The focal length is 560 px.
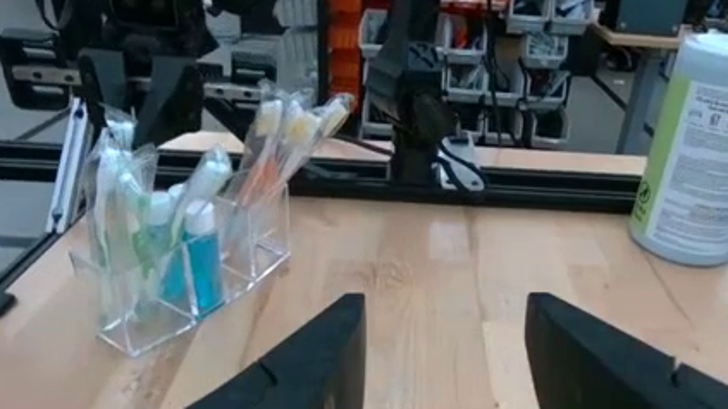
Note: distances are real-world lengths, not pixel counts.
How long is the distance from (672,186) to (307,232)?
373 mm

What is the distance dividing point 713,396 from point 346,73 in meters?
2.593

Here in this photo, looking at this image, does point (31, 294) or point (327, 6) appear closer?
point (31, 294)

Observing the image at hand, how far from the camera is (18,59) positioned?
0.392 m

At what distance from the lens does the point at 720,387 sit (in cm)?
6.4

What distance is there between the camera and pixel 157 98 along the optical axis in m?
0.365

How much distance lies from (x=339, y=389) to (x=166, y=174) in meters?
0.643

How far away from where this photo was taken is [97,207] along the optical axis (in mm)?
348

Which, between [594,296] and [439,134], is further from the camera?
[439,134]

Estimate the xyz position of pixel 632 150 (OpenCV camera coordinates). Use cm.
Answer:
(129.8, -26.1, 261.1)

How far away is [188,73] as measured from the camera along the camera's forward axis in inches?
15.12

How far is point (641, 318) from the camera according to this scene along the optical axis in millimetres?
474

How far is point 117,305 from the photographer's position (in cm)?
43.0

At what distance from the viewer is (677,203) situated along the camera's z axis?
53.0cm

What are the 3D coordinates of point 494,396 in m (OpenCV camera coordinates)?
(0.096, 0.140, 0.396)

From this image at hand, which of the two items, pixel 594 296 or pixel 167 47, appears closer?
pixel 167 47

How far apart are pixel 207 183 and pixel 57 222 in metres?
0.289

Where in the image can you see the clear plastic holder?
(183, 258)
